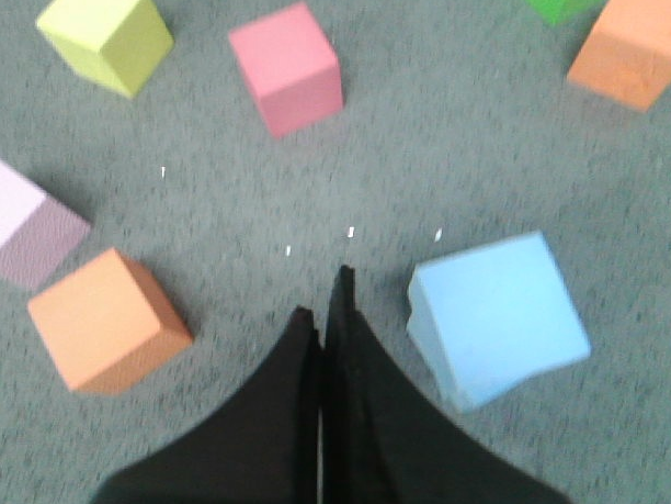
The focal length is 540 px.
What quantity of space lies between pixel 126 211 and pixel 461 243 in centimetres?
24.4

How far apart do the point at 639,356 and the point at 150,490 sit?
361 mm

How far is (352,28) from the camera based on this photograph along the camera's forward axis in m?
0.439

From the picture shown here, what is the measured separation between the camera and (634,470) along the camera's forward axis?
0.326m

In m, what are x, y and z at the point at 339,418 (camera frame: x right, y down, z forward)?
(0.001, 0.029, 0.096)

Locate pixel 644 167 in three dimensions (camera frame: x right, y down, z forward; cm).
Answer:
(22.0, -6.0, 38.4)

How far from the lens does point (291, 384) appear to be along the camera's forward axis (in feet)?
0.291

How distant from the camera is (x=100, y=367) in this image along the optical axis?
0.995ft

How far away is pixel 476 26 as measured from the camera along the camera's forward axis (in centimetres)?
43.1

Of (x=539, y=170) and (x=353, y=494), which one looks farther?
(x=539, y=170)

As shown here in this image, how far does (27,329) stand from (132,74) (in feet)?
0.668

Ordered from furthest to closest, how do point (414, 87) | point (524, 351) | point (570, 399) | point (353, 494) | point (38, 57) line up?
point (38, 57) > point (414, 87) > point (570, 399) > point (524, 351) > point (353, 494)

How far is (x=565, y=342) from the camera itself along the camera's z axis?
0.772 feet

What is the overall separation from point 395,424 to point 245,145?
1.178ft

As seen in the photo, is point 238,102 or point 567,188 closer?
point 567,188

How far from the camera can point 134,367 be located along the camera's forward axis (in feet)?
1.086

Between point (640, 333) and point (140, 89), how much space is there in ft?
1.332

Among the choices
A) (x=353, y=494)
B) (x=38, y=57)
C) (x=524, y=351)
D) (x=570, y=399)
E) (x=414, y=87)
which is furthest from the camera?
(x=38, y=57)

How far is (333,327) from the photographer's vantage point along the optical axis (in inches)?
4.78

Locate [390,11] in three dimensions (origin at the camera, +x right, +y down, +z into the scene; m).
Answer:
(0.046, -0.200, 0.442)

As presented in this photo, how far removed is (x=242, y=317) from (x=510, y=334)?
191 mm

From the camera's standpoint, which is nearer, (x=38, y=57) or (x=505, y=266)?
(x=505, y=266)

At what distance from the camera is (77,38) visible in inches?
14.86
